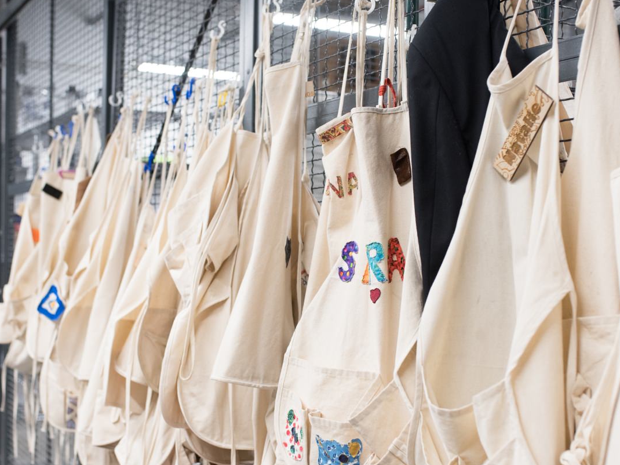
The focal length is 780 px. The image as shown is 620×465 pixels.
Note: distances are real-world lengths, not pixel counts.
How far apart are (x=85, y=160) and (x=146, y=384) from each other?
1.23 m

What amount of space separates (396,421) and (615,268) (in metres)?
0.39

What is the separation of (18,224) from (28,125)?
0.48m

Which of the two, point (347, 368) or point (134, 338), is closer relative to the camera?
point (347, 368)

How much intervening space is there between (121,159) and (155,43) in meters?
0.87

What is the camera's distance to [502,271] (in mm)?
977

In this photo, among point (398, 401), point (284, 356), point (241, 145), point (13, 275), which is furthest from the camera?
point (13, 275)

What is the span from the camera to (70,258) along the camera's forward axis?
2519 millimetres

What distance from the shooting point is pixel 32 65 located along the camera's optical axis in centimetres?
374

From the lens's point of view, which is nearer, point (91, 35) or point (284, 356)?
point (284, 356)

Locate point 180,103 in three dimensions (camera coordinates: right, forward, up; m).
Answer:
(-0.38, 2.35, 0.38)

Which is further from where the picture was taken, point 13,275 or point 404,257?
point 13,275

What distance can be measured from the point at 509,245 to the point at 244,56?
40.8 inches

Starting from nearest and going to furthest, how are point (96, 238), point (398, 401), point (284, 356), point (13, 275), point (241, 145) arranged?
point (398, 401)
point (284, 356)
point (241, 145)
point (96, 238)
point (13, 275)

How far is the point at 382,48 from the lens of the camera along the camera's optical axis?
5.11 feet

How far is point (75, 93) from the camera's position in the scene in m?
3.10

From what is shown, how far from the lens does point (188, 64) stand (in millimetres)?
2105

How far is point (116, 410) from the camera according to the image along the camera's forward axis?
6.42ft

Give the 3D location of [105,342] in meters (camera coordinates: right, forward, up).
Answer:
(-0.47, 1.82, -0.26)

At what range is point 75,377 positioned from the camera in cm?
222

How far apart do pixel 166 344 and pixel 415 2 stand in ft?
2.84

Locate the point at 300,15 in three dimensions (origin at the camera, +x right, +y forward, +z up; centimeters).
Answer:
(-2, 148, 41)

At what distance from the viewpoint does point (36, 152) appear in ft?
11.4
